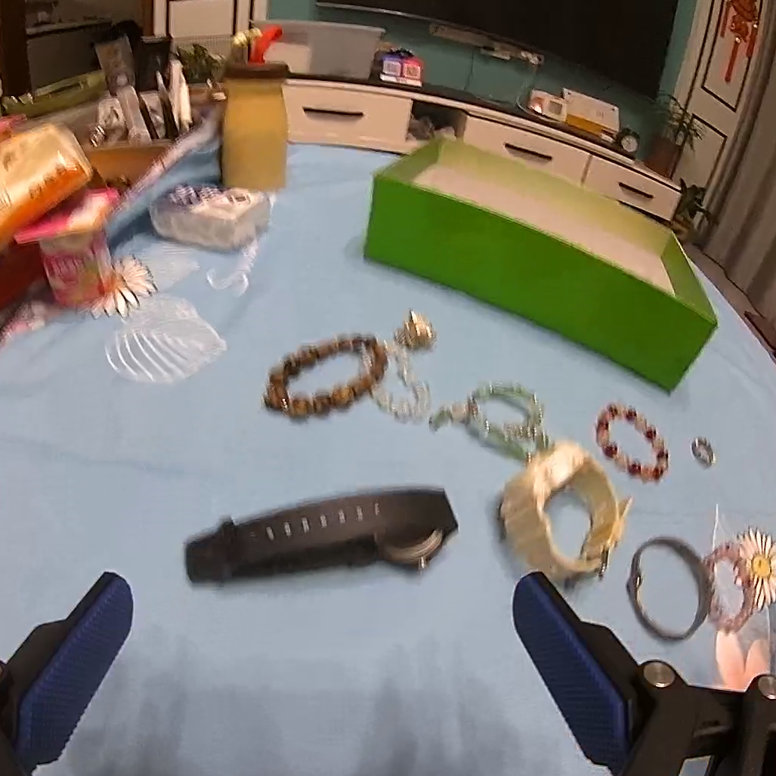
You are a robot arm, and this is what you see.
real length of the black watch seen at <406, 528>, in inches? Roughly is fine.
4 inches.
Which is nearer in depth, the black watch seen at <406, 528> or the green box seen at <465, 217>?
The black watch.
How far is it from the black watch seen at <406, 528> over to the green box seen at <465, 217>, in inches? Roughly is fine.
9 inches.
